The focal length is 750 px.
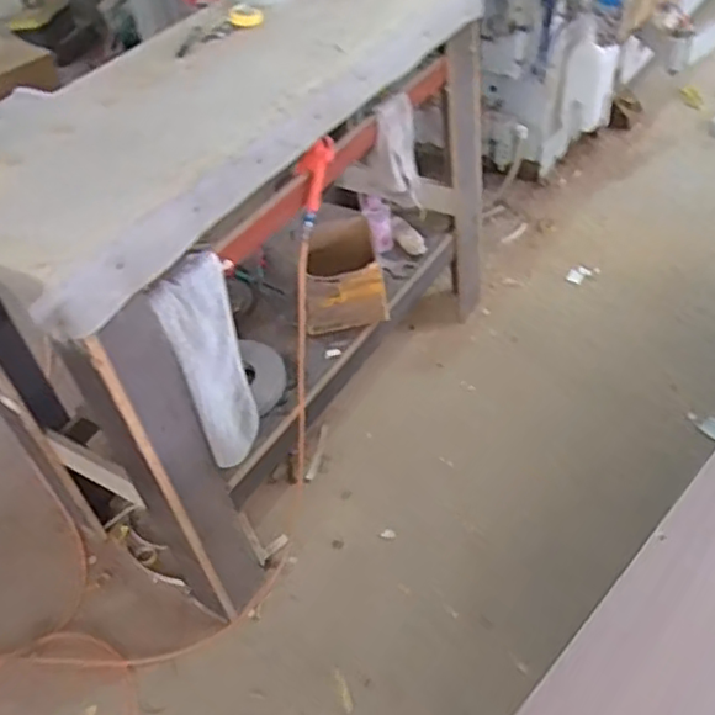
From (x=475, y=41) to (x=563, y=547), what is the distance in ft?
3.870

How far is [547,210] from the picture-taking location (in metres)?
2.599

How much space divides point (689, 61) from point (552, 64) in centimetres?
45.7

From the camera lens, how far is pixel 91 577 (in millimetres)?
1733

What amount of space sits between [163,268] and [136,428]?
262mm

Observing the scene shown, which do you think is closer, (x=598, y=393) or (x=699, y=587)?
(x=699, y=587)

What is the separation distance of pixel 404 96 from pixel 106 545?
1237 mm

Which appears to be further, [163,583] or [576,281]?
[576,281]

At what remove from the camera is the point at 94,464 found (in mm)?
1596

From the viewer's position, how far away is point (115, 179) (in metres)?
1.102

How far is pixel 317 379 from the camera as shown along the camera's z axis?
5.576ft

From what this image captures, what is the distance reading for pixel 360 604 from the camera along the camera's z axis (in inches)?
64.96

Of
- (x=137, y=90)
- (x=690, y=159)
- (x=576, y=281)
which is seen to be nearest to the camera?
(x=137, y=90)

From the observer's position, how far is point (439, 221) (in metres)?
2.023

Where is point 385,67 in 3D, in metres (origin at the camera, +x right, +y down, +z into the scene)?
(0.052, -0.546, 1.414)

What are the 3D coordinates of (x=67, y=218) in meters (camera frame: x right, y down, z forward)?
(-0.410, -0.196, 1.064)

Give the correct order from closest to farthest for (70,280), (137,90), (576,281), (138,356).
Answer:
(70,280)
(138,356)
(137,90)
(576,281)

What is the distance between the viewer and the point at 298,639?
1.598 meters

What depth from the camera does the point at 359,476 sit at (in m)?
1.892

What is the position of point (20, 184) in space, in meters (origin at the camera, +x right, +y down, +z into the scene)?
(-0.519, -0.267, 1.159)

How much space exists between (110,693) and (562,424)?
48.17 inches

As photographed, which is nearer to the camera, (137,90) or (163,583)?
(137,90)

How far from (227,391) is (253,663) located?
599mm
